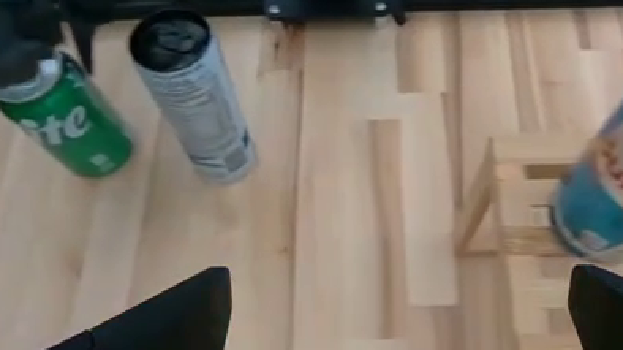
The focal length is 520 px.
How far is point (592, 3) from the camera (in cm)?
53.0
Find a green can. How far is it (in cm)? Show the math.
Location: (54, 105)
Edge pixels: (41, 143), (101, 95)
Span in the image = √((101 − 41)² + (143 − 95)²) = 77 px
Actual span ≈ 5.8 cm
Distance from the camera = focal length × actual span ÷ span in the image = 520 × 5.8 ÷ 77 = 39.2 cm
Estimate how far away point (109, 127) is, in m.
0.436
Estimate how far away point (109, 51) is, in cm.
53.1
